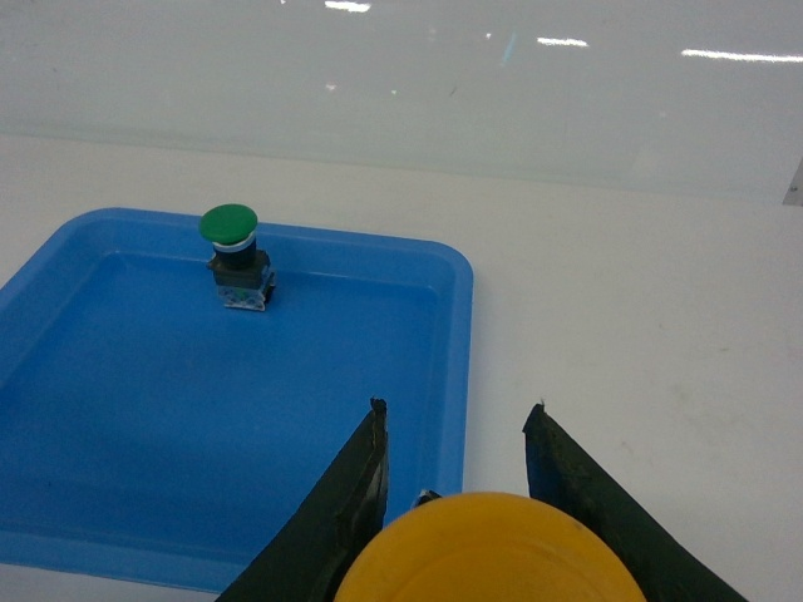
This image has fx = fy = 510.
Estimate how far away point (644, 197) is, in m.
0.517
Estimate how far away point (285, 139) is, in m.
0.548
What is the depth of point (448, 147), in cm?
53.6
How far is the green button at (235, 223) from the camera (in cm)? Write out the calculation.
Real size ≈ 3.7 cm
Opposite edges: (200, 223), (256, 223)
Size in the image = 256 - 200 = 56 px
Distance = focal length · real size / size in the image = 510 · 3.7 / 56 = 33.7 cm
